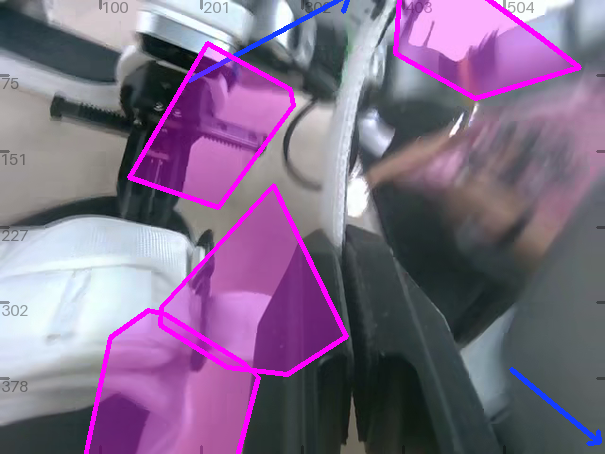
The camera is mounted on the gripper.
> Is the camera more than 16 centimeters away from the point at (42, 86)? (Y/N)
Y
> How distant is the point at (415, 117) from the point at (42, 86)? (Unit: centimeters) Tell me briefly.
Around 29.8 centimeters.
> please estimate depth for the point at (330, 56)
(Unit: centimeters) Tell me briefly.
The camera is 29.0 centimeters from the point at (330, 56).
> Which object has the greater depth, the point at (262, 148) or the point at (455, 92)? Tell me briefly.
The more distant is the point at (455, 92).
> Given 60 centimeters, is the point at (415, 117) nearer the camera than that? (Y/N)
Y
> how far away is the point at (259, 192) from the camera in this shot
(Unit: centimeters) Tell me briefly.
31.5 centimeters or so.
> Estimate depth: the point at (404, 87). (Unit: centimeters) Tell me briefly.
Around 30.2 centimeters.
